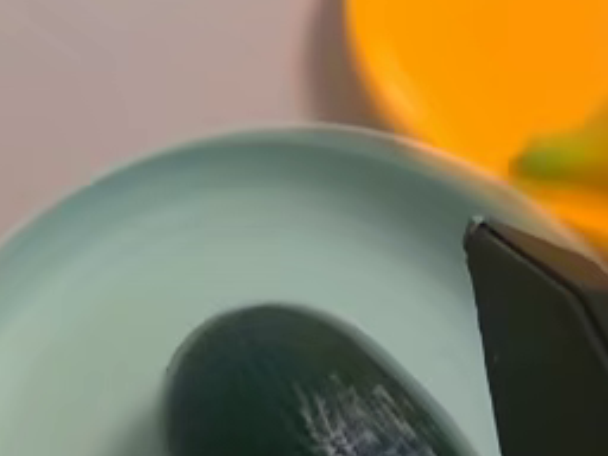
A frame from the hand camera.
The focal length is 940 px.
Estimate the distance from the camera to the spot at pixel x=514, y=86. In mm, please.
284 mm

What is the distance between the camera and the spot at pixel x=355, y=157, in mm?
274 mm

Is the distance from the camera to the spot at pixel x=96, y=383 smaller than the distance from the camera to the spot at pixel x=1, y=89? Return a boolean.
true

